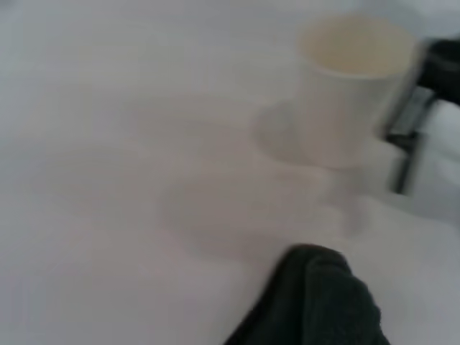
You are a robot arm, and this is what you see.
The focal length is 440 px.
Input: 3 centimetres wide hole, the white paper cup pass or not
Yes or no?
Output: No
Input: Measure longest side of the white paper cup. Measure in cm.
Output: About 9.0 centimetres.
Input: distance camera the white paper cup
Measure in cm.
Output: Depth: 26.6 centimetres.
